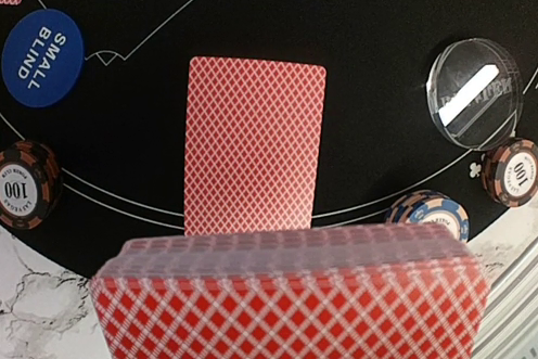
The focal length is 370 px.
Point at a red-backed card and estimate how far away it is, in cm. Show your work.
Position in the image: (254, 110)
Edges: (186, 144), (318, 152)
Size in the image = √((318 - 186)² + (152 - 144)²) = 132 px
Actual size ≈ 6.3 cm
Distance = focal length × actual size / size in the image = 370 × 6.3 / 132 = 17.7 cm
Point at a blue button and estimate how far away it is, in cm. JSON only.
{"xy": [43, 47], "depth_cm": 13.7}
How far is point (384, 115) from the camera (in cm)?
17.5
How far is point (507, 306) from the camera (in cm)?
23.1
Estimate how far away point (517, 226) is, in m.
0.211
